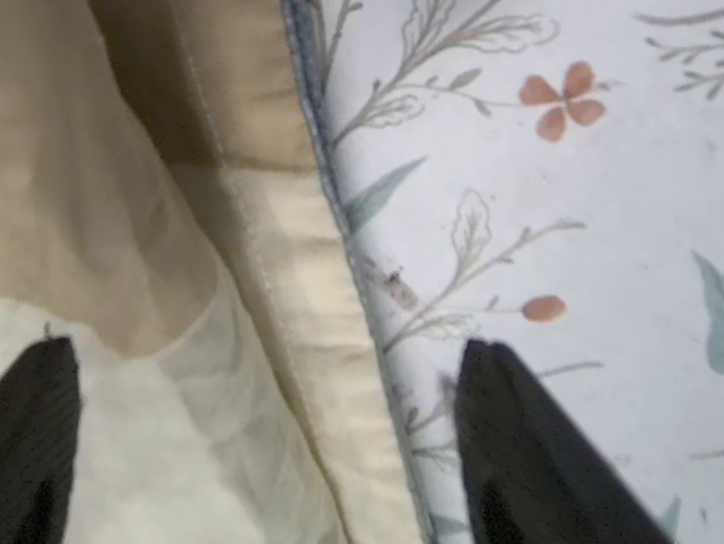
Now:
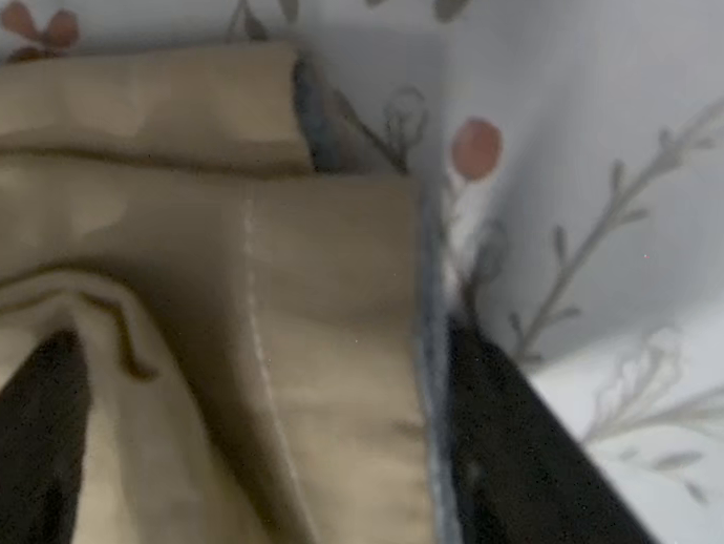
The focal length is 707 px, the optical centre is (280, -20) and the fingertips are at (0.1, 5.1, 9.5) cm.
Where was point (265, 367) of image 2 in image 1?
out of view
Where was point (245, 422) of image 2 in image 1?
[150, 38]
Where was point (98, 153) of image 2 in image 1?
out of view
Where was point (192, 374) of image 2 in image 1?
[97, 4]
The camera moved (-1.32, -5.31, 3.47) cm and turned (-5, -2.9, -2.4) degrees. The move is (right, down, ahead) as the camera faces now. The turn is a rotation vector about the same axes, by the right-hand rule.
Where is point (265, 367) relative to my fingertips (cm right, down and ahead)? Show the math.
Same point in image 1: out of view, so can't triangulate
Depth by eye: about 8.8 cm
Right of the camera: about -0.2 cm
Down from the camera: about 4.5 cm
From the fingertips = (right, down, depth) - fingertips = (-0.2, 4.5, 8.8) - (0.1, 5.1, 9.5) = (-0.3, -0.6, -0.7) cm
Between the fingers? yes
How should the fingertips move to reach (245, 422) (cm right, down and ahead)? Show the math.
Same point in image 1: (150, 38)
Lens distortion: small
With the camera's turn undone = (150, 38) rotated by (5, 2.9, 2.4) degrees = (186, -29)
Shift in y = -29 - 422 = -451 px
Pixels from centre = -29 - (-20) = -9 px
Depth = (focal length * move down - pixels from centre * move ahead) / shift = (707 * (-5.31) - (-9) * 3.47) / (-451) = (-3754.17 - (-31.23)) / (-451) = -3722.94 / (-451) = 8.3 cm
Right of the camera: about -0.4 cm
Down from the camera: about 4.8 cm
From the fingertips = (right, down, depth) - fingertips = (-0.4, 4.8, 8.3) - (0.1, 5.1, 9.5) = (-0.5, -0.3, -1.2) cm
Between the fingers? yes
